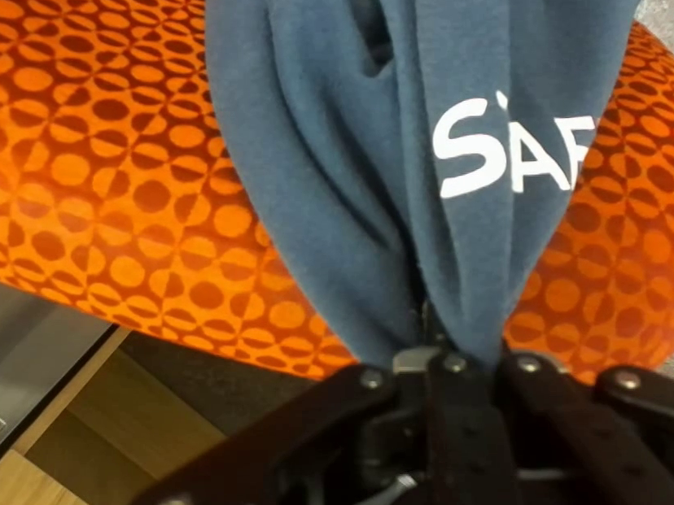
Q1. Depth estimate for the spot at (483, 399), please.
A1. Close to 10.7 cm.

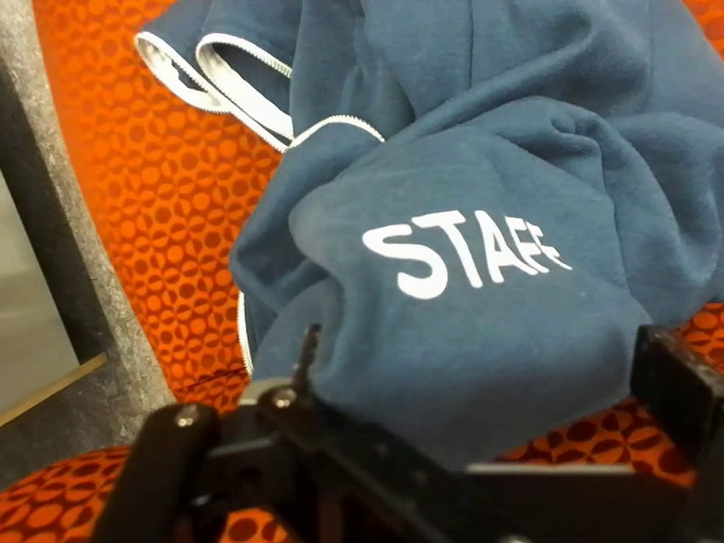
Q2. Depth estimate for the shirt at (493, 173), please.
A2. Close to 20.9 cm.

